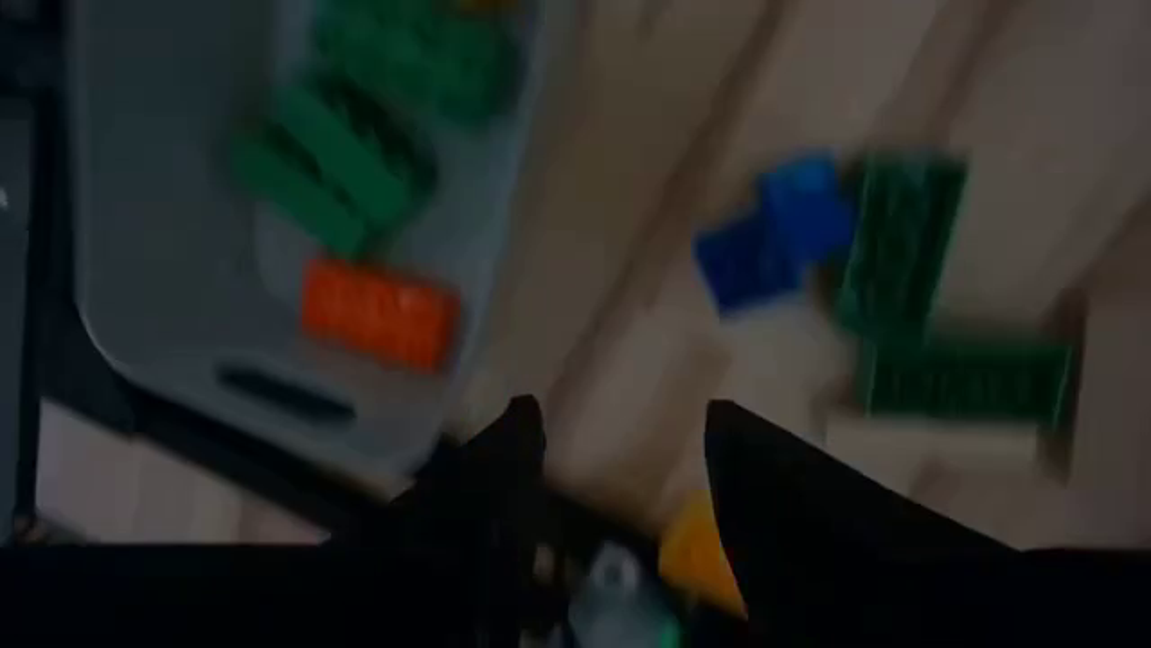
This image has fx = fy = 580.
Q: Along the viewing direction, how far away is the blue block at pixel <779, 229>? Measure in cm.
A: Around 19.9 cm.
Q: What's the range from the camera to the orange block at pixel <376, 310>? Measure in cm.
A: Around 24.7 cm.
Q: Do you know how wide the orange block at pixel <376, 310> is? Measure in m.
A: Around 0.038 m.
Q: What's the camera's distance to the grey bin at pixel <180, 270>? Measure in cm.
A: Around 23.5 cm.
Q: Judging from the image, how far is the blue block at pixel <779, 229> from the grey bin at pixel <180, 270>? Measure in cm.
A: Around 23.4 cm.
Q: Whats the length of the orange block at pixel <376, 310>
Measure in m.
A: Around 0.070 m.
